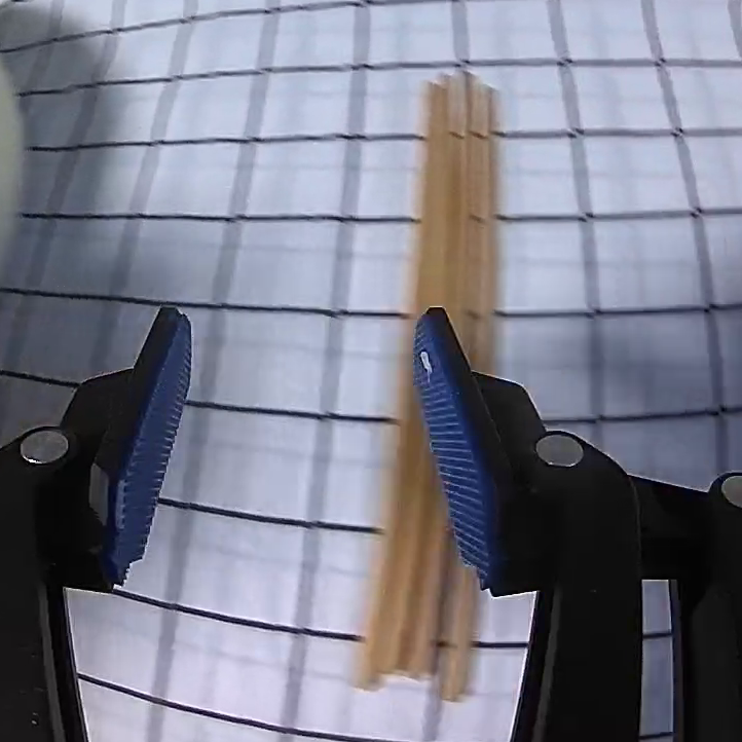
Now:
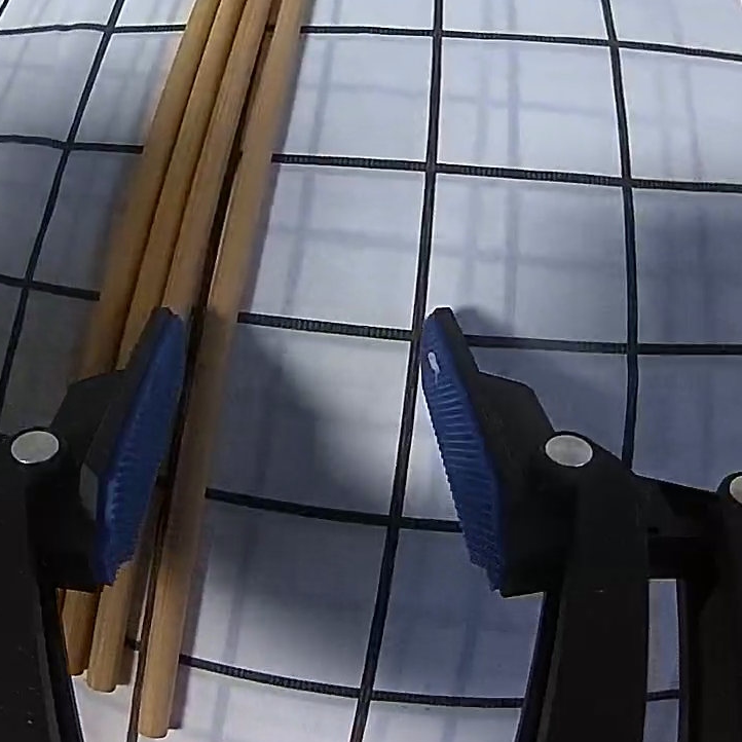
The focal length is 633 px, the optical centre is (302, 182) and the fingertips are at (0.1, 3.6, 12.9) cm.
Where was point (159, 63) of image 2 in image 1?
[397, 248]
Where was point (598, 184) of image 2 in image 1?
[692, 312]
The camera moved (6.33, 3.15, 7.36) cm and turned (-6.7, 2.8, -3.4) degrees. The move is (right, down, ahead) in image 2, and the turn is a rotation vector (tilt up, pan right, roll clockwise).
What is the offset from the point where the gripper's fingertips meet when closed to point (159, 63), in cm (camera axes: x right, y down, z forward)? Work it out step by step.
Match in image 1: (397, 248)
Lens distortion: small
Corrected for the turn = (397, 248) rotated by (6.7, -2.8, 3.4) degrees = (363, 178)
Disparity in x = 363 − 159 = 204 px
Pixels from centre = 363 − 302 = 61 px
Depth = (focal length × move right − pixels from centre × move ahead) ÷ disparity = (633 × 6.33 − 61 × 7.36) ÷ 204 = (4006.89 − 448.96) ÷ 204 = 3557.93 ÷ 204 = 17.4 cm
Right of the camera ≈ -4.1 cm
Down from the camera ≈ -3.4 cm
From the fingertips = (right, down, depth) − fingertips = (-4.1, -3.4, 17.4) − (0.1, 3.6, 12.9) = (-4.2, -7.0, 4.5) cm
Is that point where the fingertips would close? no
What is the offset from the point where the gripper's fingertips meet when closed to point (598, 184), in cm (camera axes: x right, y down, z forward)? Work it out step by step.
Match in image 1: (692, 312)
Lens distortion: too large to triangulate
Estimated depth ≈ 13.5 cm
Right of the camera ≈ 6.9 cm
Down from the camera ≈ 0.0 cm
From the fingertips = (right, down, depth) − fingertips = (6.9, 0.0, 13.5) − (0.1, 3.6, 12.9) = (6.8, -3.6, 0.6) cm
Is that point where the fingertips would close? no
